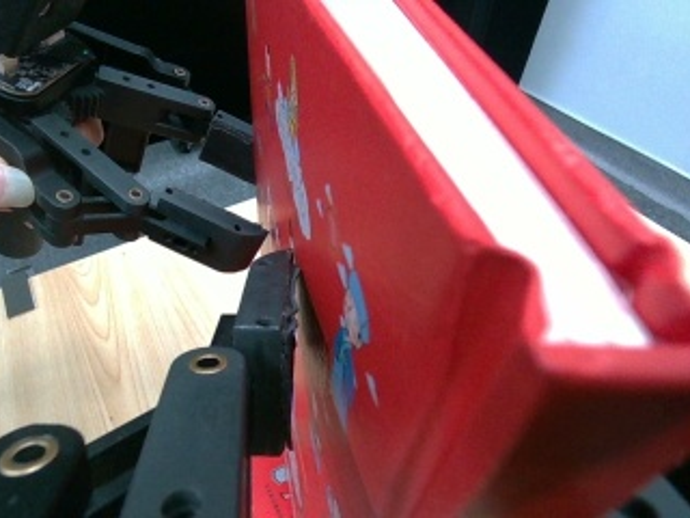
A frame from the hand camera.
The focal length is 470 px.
Operator: Which is farther from the spot the photo was taken from, the spot at pixel <72, 143> or the spot at pixel <177, 268>?
Robot: The spot at pixel <177, 268>
Operator: Estimate depth: the spot at pixel <67, 305>. [cm]
Robot: 36.1 centimeters
Operator: distance from camera to the spot at pixel <626, 184> in cm?
Robot: 148.7 centimeters
Operator: distance camera the spot at pixel <29, 52>
[cm]
Robot: 15.4 centimeters
Operator: Say the depth of the spot at pixel <195, 329>. [cm]
Robot: 34.9 centimeters
Operator: What's the camera depth reading for the spot at pixel <67, 24> in cm?
Robot: 16.5 centimeters
Operator: Between the spot at pixel <626, 184> and the spot at pixel <67, 305>, how far is it in cm?
Robot: 157.7 centimeters
